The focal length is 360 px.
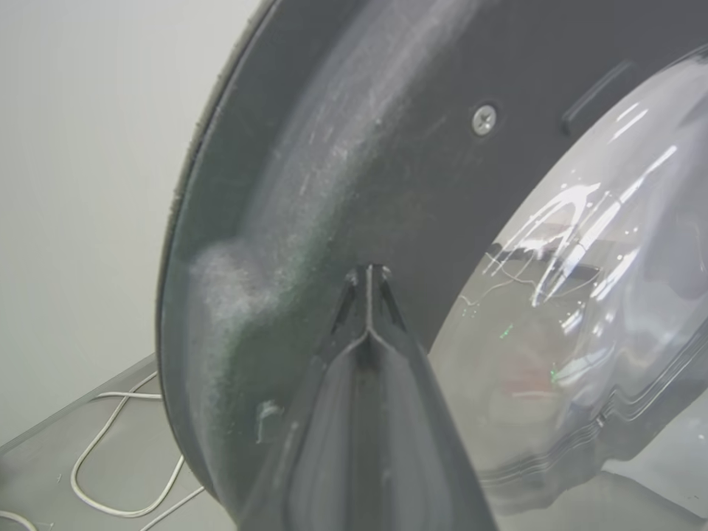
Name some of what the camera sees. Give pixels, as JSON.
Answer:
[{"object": "washing machine door", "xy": [363, 147]}]

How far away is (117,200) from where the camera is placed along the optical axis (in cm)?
63.7

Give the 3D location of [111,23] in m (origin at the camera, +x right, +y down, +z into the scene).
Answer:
(-0.347, -0.346, 0.511)

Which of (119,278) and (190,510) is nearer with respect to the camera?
(190,510)

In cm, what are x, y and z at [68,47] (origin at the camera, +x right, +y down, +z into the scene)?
(-39.6, -30.3, 49.7)

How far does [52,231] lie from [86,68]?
264 mm

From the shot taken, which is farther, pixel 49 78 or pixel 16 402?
pixel 16 402

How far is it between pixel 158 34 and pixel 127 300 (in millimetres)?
478

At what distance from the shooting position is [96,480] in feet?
2.16

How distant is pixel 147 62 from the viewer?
560 millimetres

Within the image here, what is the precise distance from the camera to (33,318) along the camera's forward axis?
25.31 inches

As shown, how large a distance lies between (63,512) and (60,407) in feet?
0.71

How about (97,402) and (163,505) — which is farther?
(97,402)

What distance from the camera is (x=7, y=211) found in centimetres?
54.5

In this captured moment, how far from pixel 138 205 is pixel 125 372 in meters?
0.38

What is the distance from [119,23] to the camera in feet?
1.69

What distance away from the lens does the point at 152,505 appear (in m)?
0.61

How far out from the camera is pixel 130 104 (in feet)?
1.89
